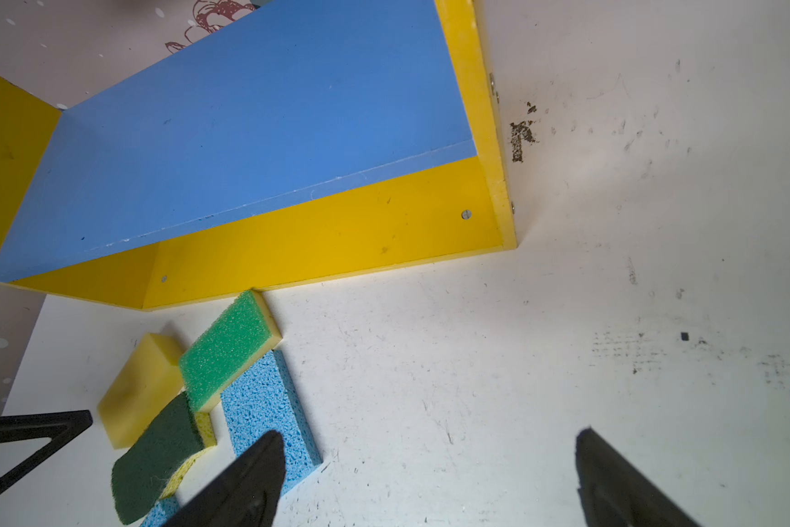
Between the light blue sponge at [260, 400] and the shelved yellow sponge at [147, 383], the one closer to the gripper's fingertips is the light blue sponge.
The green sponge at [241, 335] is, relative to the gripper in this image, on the left.
